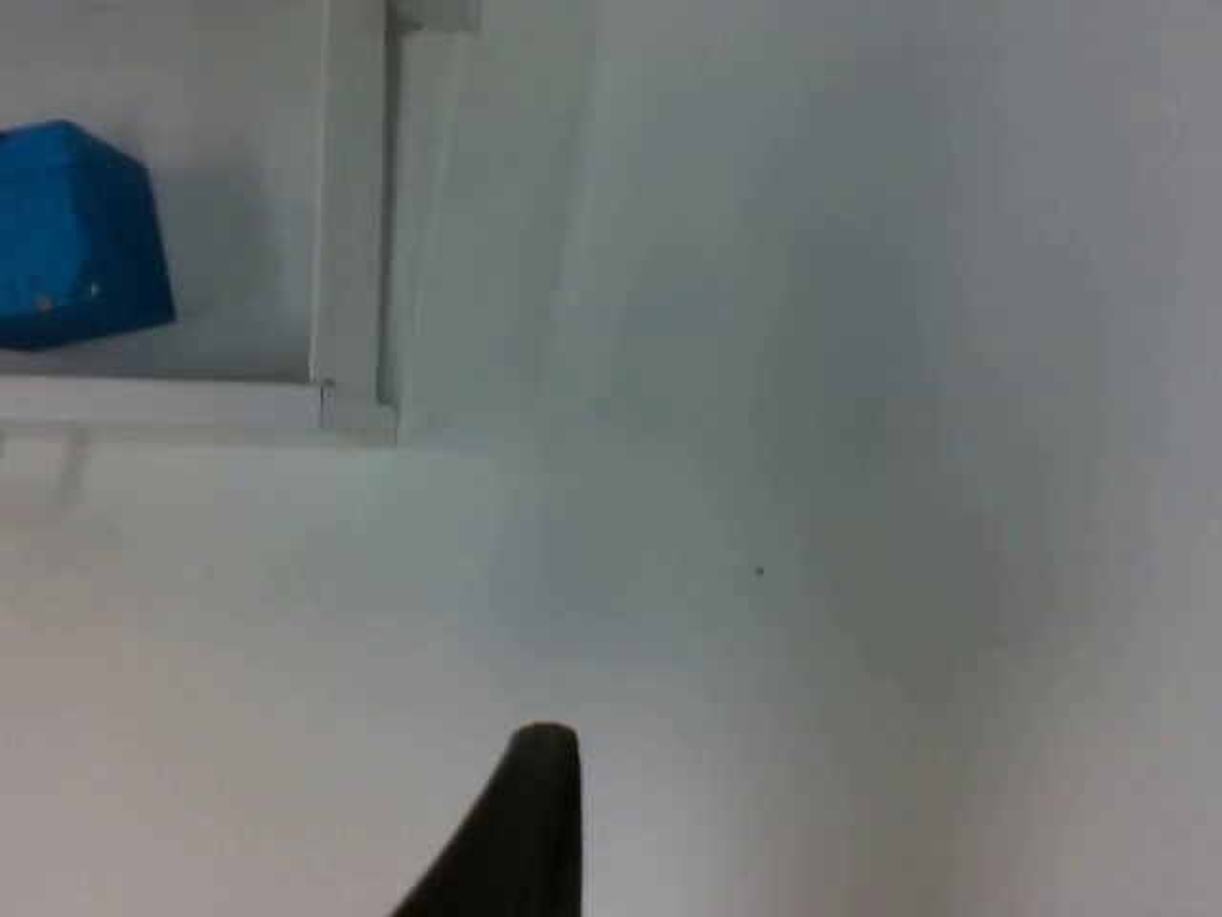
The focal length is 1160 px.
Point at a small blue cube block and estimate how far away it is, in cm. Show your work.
Position in the image: (83, 256)
Endpoints: (49, 125), (89, 337)
Size in the image = √((89 - 49)² + (337 - 125)²) = 216 px
Real size ≈ 6.4 cm
Distance from the camera = focal length · real size / size in the image = 1160 · 6.4 / 216 = 34.4 cm
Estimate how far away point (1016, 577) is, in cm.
35.2
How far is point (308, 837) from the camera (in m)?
0.349
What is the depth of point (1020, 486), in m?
0.356
